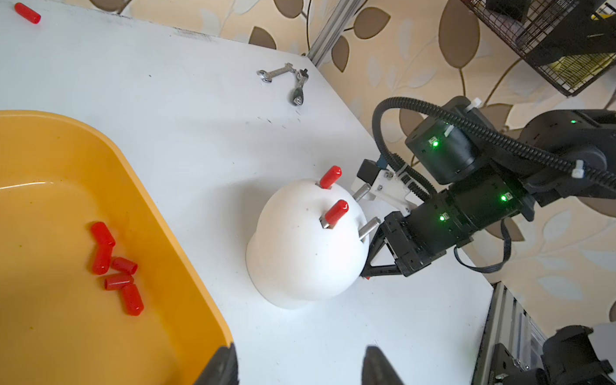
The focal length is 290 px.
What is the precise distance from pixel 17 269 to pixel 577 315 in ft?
2.941

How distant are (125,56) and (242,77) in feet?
0.643

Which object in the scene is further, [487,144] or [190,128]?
[190,128]

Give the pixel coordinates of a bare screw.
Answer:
(370,228)

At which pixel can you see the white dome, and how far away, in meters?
(299,252), 0.252 meters

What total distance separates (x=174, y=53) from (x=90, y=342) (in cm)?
40.4

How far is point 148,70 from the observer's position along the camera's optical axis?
1.322ft

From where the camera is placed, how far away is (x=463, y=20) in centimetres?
64.5

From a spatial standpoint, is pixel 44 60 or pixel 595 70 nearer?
pixel 44 60

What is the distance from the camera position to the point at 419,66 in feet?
2.344

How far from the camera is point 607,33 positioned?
419 millimetres

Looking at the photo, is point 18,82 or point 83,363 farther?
point 18,82

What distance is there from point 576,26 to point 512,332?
1.644 ft

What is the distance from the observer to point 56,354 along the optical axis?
0.616ft

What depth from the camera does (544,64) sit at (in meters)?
0.500

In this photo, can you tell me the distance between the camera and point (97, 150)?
0.233 meters

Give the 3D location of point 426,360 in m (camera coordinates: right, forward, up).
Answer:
(0.157, 0.392, -0.210)

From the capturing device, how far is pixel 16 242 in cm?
20.8

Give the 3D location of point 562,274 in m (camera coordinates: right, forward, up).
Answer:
(0.531, 0.624, -0.161)
